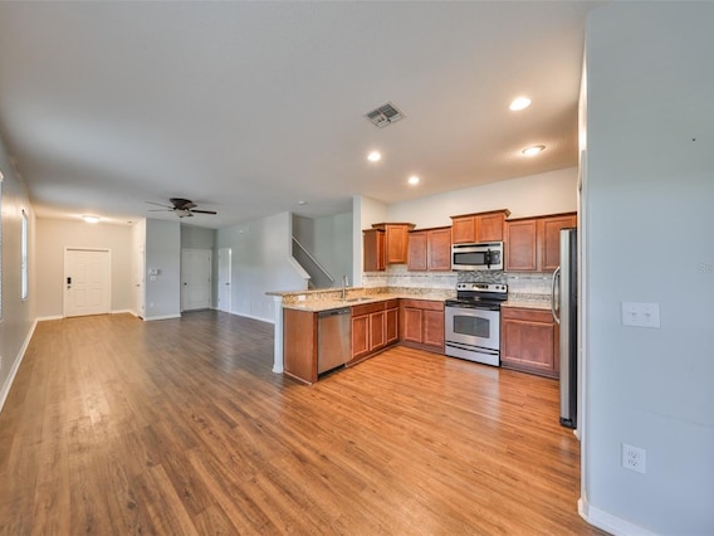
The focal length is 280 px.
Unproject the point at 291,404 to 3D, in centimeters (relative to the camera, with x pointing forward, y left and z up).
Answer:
(283, 69, -139)

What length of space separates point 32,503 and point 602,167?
3756mm

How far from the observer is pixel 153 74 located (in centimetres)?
191

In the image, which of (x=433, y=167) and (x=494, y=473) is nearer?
(x=494, y=473)

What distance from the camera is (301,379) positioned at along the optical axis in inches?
136

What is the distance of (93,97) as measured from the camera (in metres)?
2.12

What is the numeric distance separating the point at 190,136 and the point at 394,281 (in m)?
4.17

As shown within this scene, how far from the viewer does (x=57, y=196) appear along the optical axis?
16.1 feet

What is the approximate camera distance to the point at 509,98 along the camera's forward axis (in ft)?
7.76

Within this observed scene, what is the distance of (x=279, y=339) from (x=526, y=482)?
287cm

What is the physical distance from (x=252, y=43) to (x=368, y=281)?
4.06 metres

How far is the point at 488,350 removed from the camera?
407cm

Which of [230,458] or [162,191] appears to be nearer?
[230,458]

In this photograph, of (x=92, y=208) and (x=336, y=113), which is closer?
(x=336, y=113)

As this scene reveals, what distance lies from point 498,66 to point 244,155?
2.68m

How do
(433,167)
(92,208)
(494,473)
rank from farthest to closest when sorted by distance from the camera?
(92,208), (433,167), (494,473)

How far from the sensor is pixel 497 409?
9.31ft

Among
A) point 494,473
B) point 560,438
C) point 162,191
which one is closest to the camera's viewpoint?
point 494,473

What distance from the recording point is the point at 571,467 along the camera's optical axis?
2.06 metres

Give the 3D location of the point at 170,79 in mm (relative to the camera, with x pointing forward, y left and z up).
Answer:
(1973, 1375, 1374)

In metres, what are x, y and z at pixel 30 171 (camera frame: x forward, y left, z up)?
(3.69, 4.63, 1.36)

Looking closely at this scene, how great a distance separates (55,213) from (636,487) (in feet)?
33.6

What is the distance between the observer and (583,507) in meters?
1.67
